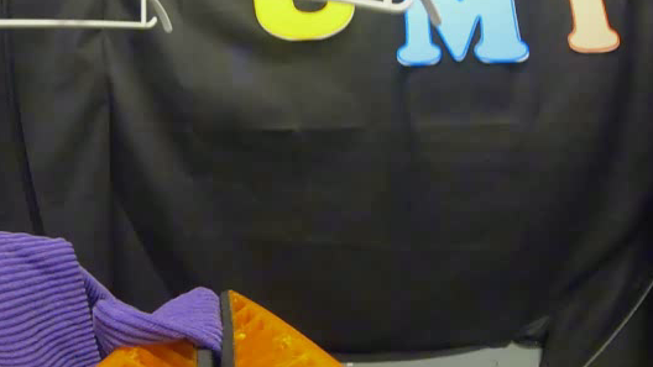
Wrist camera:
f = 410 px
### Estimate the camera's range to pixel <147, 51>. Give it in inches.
Looks like 41 in.

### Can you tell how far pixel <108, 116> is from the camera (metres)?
1.08 m from the camera.

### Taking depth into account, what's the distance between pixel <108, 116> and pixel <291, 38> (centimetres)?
approx 63 cm

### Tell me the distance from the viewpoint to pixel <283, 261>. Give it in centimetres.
Looks like 117 cm.

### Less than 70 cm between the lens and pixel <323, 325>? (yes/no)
No.

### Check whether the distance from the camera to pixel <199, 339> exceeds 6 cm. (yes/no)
Yes.

